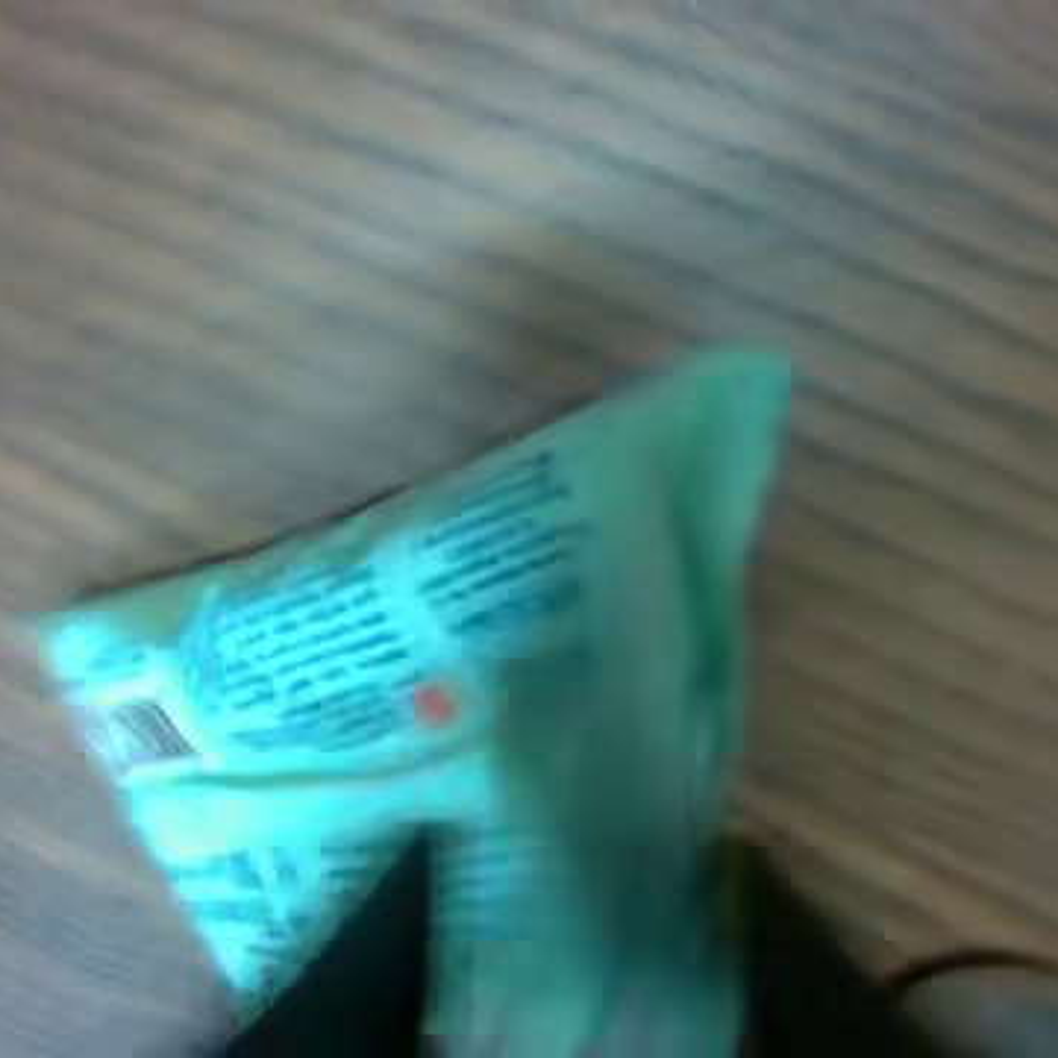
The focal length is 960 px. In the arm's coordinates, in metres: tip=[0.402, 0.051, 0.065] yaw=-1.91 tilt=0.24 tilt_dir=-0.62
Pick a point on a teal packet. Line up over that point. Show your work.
Teal packet: pixel (456, 665)
Going straight down, the gripper lands at: (569, 656)
Offset right in the image: about -0.018 m
Offset up in the image: about -0.001 m
Image right, in the arm's axes = (cos(yaw), sin(yaw)) = (cos(-1.91), sin(-1.91)) = (-0.333, -0.943)
Image up, in the arm's axes = (-sin(yaw), cos(yaw)) = (0.943, -0.333)
Move = offset right * image right + offset up * image up = -0.018 * (-0.333, -0.943) + (-0.001) * (0.943, -0.333) = (0.005, 0.017) m
New position = tip + move = (0.402, 0.051) + (0.005, 0.017) = (0.407, 0.068) m
Length of the move = sqrt(0.005^2 + 0.017^2) = 0.018 m
Already lined up (within 0.02 m)? 0.018 < 0.02, so yes
